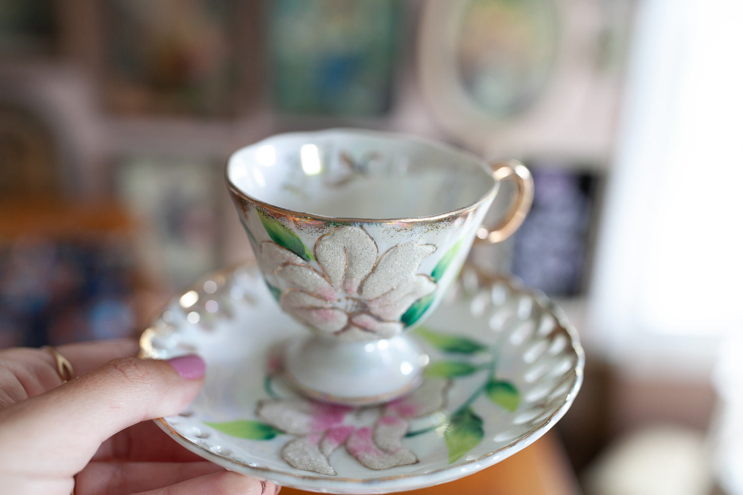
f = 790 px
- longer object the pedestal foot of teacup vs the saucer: saucer
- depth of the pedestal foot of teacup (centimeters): 24.6
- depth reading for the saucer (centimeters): 22.1
